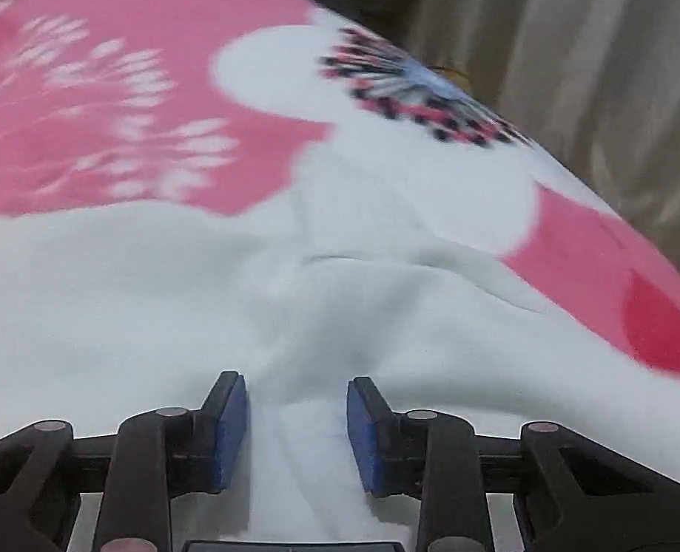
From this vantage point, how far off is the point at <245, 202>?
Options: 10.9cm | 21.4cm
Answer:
21.4cm
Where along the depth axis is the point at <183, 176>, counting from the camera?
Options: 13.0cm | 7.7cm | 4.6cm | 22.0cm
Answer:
22.0cm
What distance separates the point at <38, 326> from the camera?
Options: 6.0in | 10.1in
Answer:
6.0in
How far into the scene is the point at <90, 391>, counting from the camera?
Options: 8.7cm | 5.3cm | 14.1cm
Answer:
14.1cm
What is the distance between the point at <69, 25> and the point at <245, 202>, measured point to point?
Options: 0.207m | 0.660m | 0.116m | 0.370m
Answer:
0.207m
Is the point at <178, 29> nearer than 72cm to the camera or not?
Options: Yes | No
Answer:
Yes
